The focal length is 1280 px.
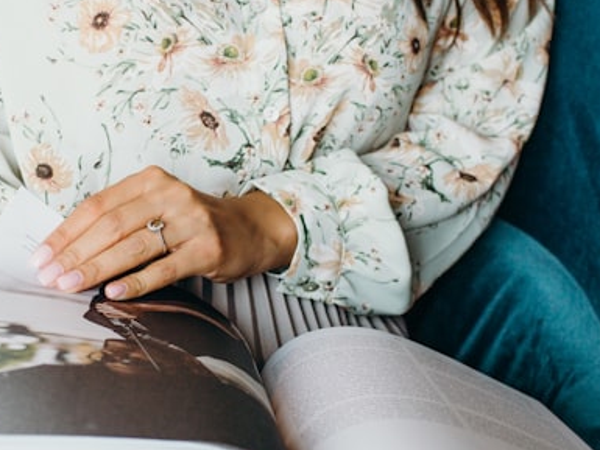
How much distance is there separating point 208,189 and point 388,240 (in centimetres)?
16

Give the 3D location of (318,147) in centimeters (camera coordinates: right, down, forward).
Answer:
(2, -7, 114)

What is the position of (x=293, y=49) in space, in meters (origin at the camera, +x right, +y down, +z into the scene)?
(-0.01, -0.15, 1.11)

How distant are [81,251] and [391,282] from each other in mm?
322

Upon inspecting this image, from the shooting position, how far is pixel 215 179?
1105mm

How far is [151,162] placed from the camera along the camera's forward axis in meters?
1.08

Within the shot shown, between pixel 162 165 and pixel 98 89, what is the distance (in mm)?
85

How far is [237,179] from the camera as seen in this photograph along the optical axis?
3.65 feet

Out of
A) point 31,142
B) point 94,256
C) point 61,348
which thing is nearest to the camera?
point 61,348

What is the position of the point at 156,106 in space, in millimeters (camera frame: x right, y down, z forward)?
(-120, -99, 1063)

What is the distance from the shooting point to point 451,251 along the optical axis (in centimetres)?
121

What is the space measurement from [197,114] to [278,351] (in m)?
0.26

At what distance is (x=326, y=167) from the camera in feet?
3.65

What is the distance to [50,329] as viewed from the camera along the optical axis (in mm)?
749

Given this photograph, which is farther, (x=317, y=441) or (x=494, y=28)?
(x=494, y=28)

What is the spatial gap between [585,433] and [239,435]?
480 millimetres

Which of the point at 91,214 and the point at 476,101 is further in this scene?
the point at 476,101

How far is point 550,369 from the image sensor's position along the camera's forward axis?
1.14m

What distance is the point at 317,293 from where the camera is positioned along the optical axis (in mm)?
1096

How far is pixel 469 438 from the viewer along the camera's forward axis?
2.39 feet

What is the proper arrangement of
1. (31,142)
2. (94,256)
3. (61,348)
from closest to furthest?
(61,348)
(94,256)
(31,142)

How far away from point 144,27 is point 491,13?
321mm

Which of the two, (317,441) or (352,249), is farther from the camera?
(352,249)
